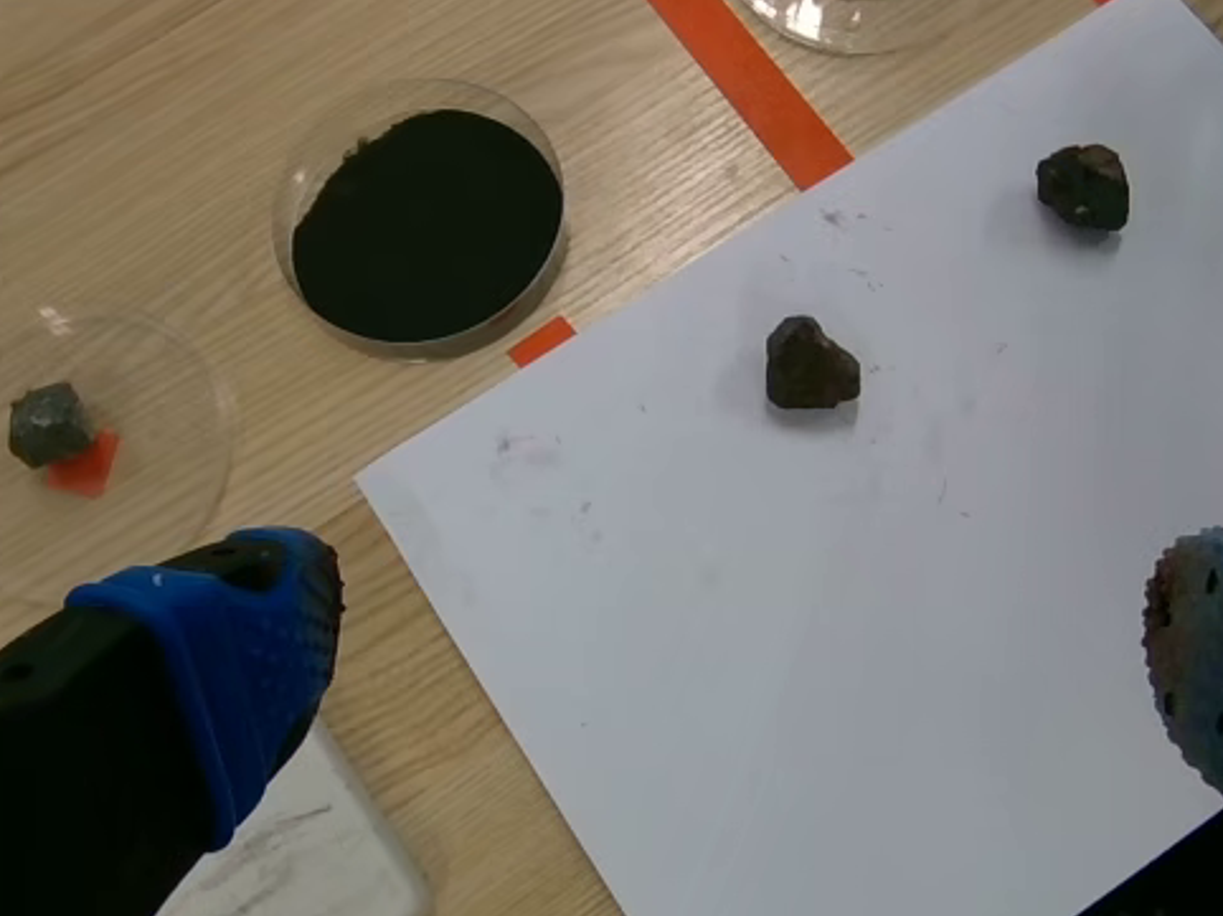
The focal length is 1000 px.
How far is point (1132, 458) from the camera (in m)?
0.282
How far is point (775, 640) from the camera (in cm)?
27.4
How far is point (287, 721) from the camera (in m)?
0.100
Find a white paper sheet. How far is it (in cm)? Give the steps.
Pixel: (813, 666)
Edge pixels: (790, 204), (1185, 831)
Size in the image = √((1185 − 790)² + (831 − 204)²) = 741 px
Actual size ≈ 21.0 cm
Depth = focal length × actual size ÷ size in the image = 1000 × 21.0 ÷ 741 = 28.3 cm
